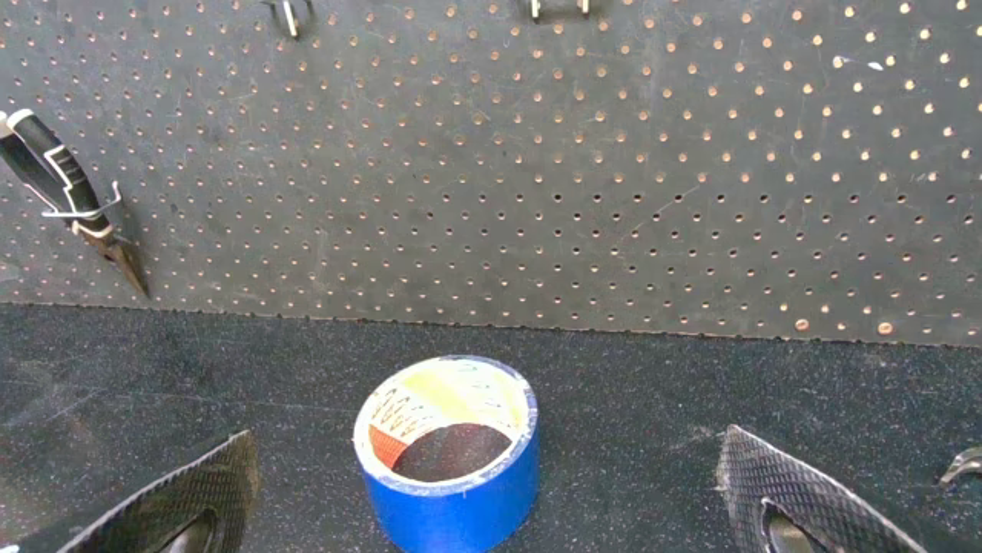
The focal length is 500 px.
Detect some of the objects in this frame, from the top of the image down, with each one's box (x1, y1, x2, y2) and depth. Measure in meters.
- black pegboard: [0, 0, 982, 344]; 0.302 m
- black-handled pliers: [0, 109, 147, 295]; 0.336 m
- blue tape roll: [354, 356, 539, 551]; 0.222 m

